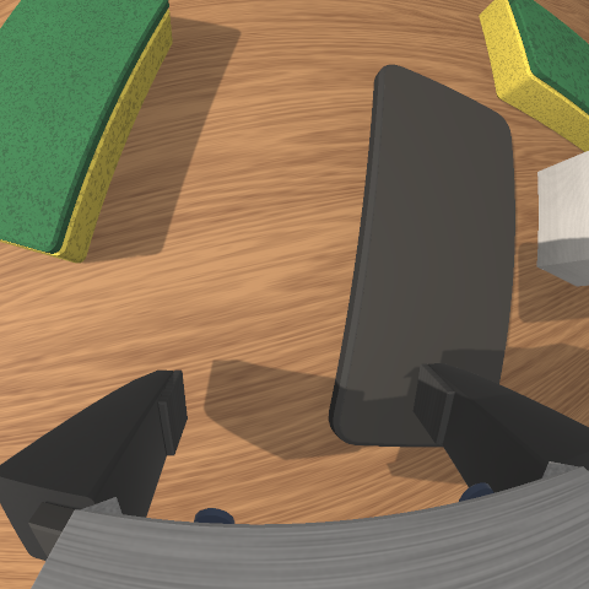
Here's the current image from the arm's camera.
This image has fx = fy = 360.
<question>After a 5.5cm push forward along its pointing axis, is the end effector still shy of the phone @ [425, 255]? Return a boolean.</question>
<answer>False</answer>
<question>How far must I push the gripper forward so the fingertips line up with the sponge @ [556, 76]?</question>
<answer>~3.9cm.</answer>
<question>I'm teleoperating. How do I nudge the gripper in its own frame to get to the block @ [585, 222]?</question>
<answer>Right: 12.6cm; up: 5.5cm; forward: 2.4cm.</answer>
